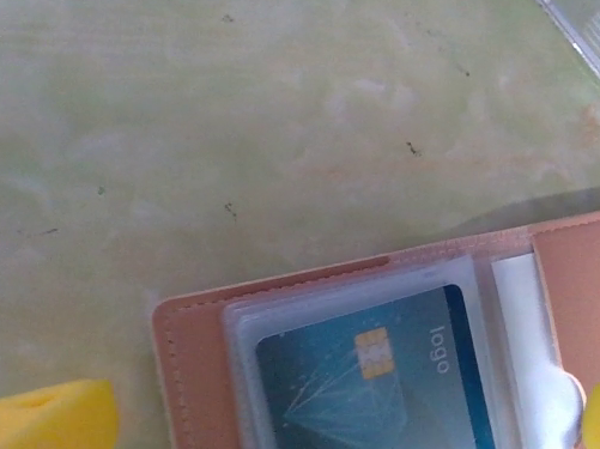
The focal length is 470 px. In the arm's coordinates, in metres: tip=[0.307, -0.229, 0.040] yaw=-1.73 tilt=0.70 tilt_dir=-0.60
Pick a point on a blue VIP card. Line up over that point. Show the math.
Blue VIP card: pixel (376, 407)
Spot straight below the gripper: (325, 361)
Gap right in the picture ≈ 0.013 m
Gap up in the picture ≈ -0.011 m
Picture right, in the arm's axes = (cos(yaw), sin(yaw)) = (cos(-1.73), sin(-1.73)) = (-0.159, -0.987)
Picture up, in the arm's axes = (-sin(yaw), cos(yaw)) = (0.987, -0.159)
Move = gap right × picture right + gap up × picture up = 0.013 × (-0.159, -0.987) + (-0.011) × (0.987, -0.159) = (-0.013, -0.011) m
Target = tip + move = (0.307, -0.229) + (-0.013, -0.011) = (0.294, -0.240) m
Distance to move = √((-0.013)² + (-0.011)²) = 0.017 m
Lined up to begin with (within 0.02 m)? 0.017 < 0.02, so yes
